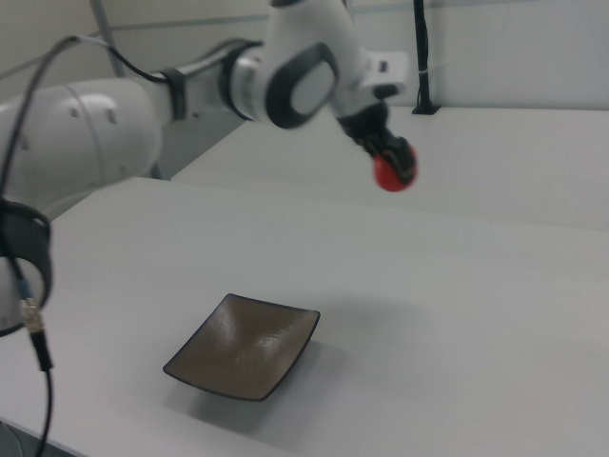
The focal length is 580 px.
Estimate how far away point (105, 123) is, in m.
0.55
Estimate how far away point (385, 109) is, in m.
0.83
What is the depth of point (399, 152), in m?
0.83
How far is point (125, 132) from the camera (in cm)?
56.2
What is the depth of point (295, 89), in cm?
68.5
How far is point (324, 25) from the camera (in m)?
0.70
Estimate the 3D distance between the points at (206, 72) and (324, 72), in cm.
15.8
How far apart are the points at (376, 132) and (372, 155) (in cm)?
11.6
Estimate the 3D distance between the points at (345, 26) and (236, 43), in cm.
14.8
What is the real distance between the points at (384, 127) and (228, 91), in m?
0.23
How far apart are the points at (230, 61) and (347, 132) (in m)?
0.20
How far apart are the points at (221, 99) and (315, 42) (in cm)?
14.9
